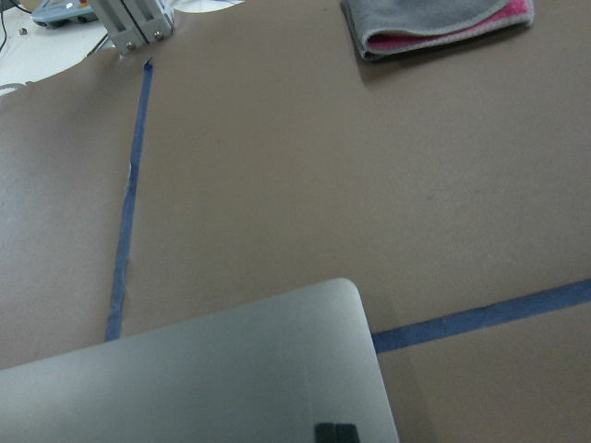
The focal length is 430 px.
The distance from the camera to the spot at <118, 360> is 239mm.
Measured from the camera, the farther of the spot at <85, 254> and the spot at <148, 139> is the spot at <148, 139>.
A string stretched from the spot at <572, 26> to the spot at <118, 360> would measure 366mm.
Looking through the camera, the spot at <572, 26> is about 296mm away.
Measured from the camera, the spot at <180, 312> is 253mm away.
